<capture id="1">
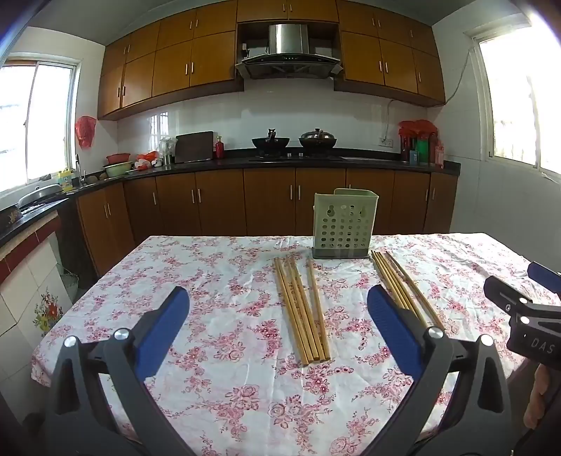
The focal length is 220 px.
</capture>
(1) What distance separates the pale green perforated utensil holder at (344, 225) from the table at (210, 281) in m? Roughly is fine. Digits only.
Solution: 0.3
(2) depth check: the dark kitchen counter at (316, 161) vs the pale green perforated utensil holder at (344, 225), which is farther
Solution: dark kitchen counter
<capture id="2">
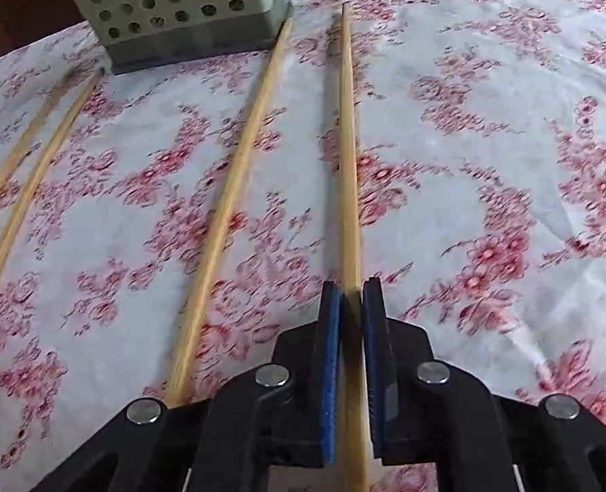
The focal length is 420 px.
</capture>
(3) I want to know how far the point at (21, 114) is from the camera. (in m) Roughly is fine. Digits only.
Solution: 0.3
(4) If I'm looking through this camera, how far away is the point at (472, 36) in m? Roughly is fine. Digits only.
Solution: 0.2
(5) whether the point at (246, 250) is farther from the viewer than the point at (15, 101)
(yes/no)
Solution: no
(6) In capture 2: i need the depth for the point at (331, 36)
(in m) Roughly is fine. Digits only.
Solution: 0.2
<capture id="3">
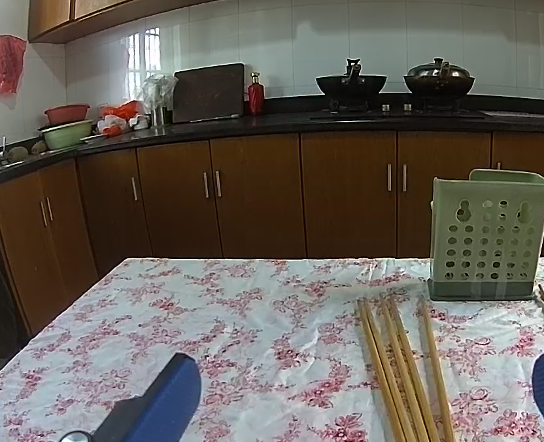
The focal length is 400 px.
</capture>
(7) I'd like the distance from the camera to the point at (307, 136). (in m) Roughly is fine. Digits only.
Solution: 1.5
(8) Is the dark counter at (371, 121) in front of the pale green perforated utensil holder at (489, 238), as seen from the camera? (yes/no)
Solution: no
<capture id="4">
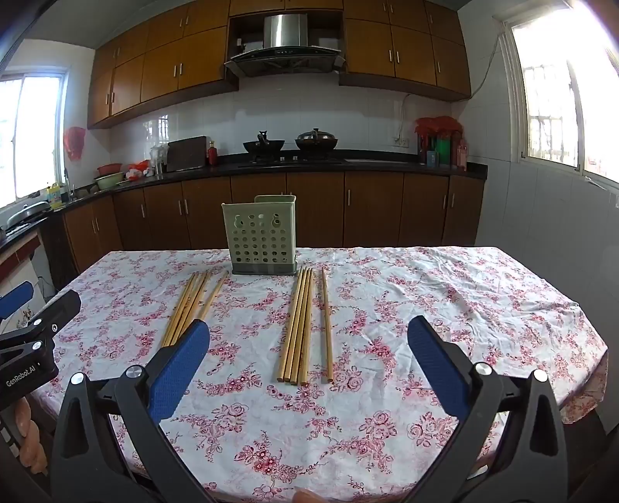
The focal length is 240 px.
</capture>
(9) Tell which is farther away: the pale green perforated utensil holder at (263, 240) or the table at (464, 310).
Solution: pale green perforated utensil holder
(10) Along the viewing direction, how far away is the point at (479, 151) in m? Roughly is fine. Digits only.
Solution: 1.5
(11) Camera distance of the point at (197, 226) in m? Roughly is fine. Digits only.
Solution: 1.6
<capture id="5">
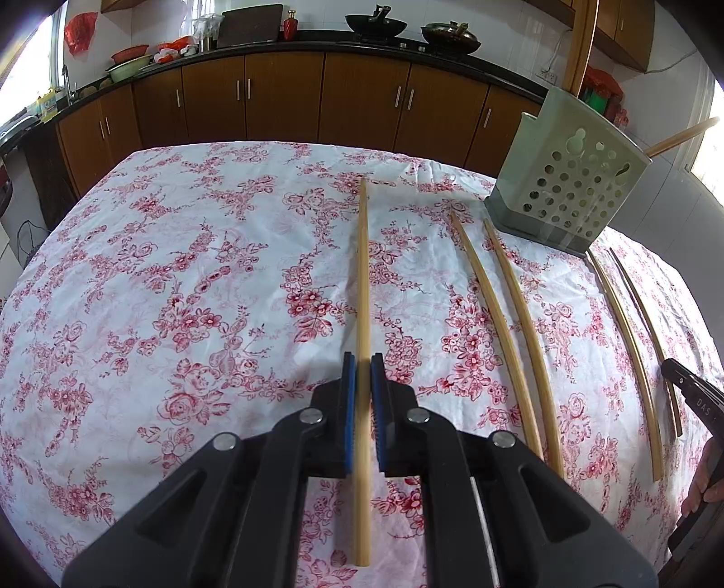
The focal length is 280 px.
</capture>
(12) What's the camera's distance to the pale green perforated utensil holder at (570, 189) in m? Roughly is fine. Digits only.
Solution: 0.2
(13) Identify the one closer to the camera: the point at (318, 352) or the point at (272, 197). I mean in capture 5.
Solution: point at (318, 352)
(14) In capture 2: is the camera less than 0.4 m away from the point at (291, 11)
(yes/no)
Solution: yes
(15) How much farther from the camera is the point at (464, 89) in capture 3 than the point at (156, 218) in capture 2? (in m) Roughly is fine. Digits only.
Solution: 1.4
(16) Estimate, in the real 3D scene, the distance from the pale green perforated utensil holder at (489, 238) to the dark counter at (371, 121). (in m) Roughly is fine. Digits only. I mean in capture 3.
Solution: 1.1
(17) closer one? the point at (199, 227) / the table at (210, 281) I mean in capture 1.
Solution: table at (210, 281)
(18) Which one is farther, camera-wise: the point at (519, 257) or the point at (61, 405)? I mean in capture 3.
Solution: point at (519, 257)
